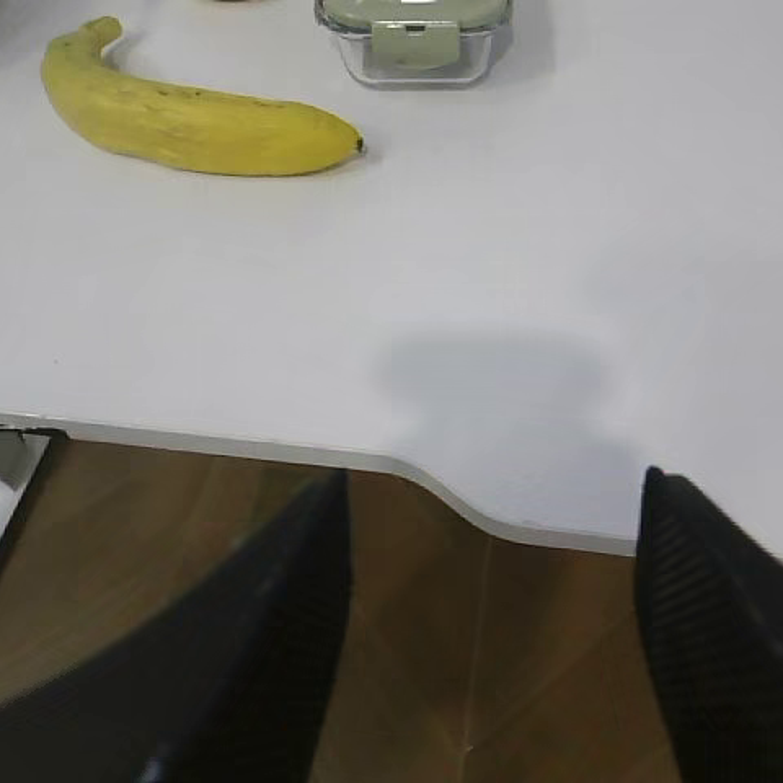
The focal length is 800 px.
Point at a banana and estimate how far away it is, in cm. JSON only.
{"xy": [175, 126], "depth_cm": 41.1}
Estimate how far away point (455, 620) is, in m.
1.107
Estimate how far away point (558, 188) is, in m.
0.432
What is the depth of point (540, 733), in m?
1.031
